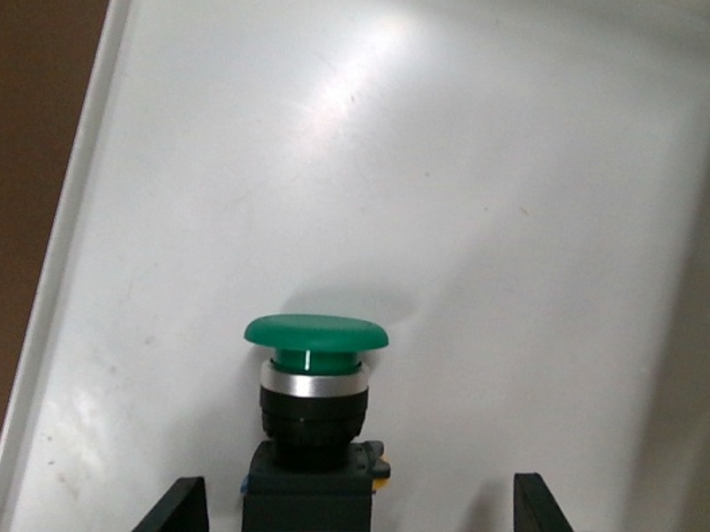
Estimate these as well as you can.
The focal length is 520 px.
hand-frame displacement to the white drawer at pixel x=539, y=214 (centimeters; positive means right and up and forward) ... +5.8, +8.5, +1.5
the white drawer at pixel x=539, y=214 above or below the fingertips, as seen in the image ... above
